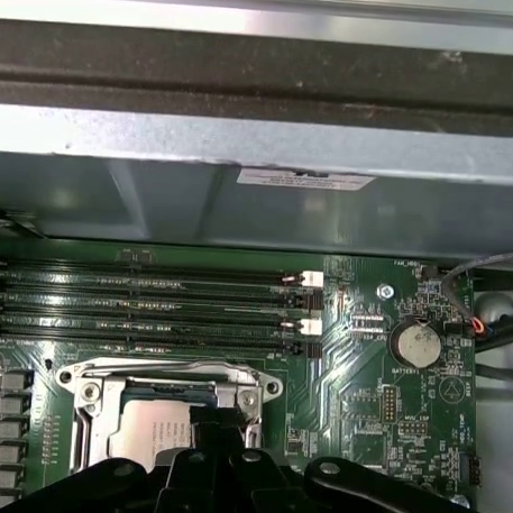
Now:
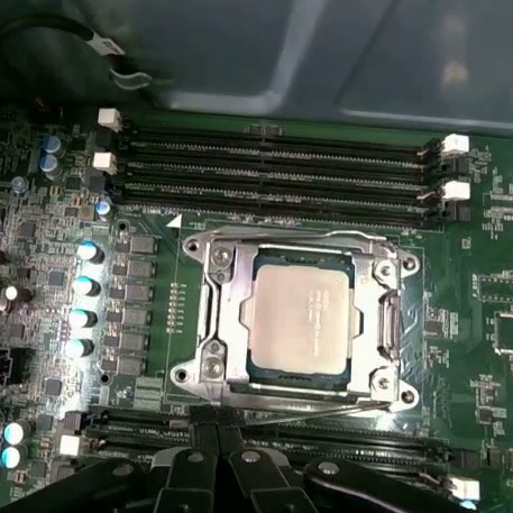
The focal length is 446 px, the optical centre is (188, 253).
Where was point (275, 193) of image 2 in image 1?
[145, 322]
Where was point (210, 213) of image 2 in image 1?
[82, 344]
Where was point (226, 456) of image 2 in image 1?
on the gripper
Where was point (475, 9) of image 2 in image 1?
[288, 211]
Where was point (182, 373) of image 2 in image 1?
hidden
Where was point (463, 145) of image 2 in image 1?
[318, 281]
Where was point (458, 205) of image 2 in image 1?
[311, 342]
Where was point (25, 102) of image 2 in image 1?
out of view
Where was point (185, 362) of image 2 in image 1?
hidden
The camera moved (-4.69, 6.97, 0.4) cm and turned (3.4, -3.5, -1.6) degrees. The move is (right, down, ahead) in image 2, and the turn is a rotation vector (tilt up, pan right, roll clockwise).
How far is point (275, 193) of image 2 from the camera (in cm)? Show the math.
Same point in image 1: (145, 322)
Lens distortion: small
Corrected for the turn = (145, 322) rotated by (-3.4, 3.5, 1.6) degrees = (170, 348)
Parallax in y = 348 - 193 = 155 px
Pixels from centre = 348 - 253 = 95 px
Depth = (focal length * move down - pixels from centre * move ahead) / parallax = (446 * 6.97 - 95 * 0.4) / 155 = (3108.62 - 38) / 155 = 3070.62 / 155 = 19.8 cm
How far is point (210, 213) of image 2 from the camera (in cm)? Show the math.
Same point in image 1: (82, 344)
Lens distortion: small
Corrected for the turn = (82, 344) rotated by (-3.4, 3.5, 1.6) degrees = (106, 368)
Parallax in y = 368 - 213 = 155 px
Pixels from centre = 368 - 253 = 115 px
Depth = (focal length * move down - pixels from centre * move ahead) / parallax = (446 * 6.97 - 115 * 0.4) / 155 = (3108.62 - 46) / 155 = 3062.62 / 155 = 19.8 cm
